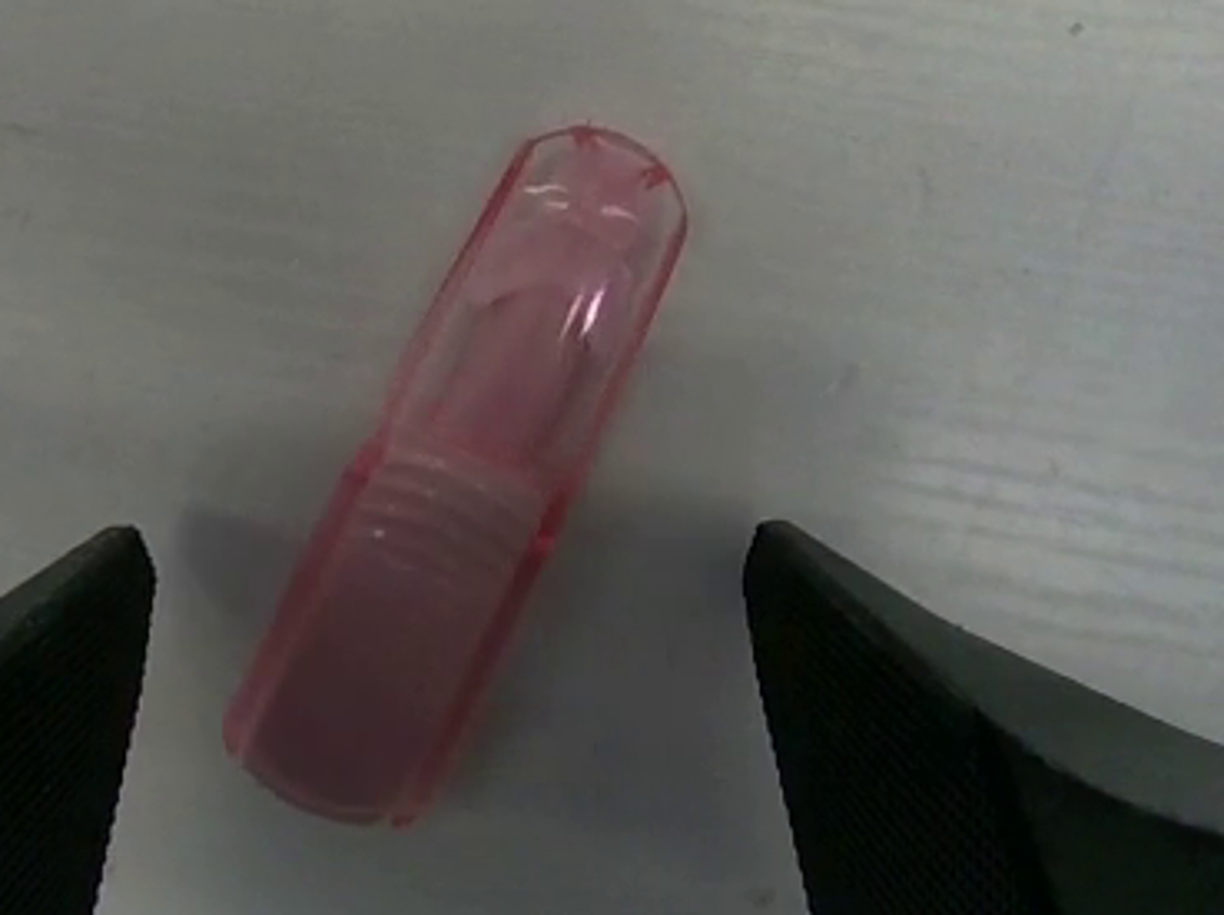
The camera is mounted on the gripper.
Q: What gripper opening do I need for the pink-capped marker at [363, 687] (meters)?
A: Approximately 0.023 meters
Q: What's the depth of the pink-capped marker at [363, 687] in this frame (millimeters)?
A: Approximately 156 millimeters
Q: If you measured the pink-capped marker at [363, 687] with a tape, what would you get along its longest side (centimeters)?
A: Approximately 8.9 centimeters
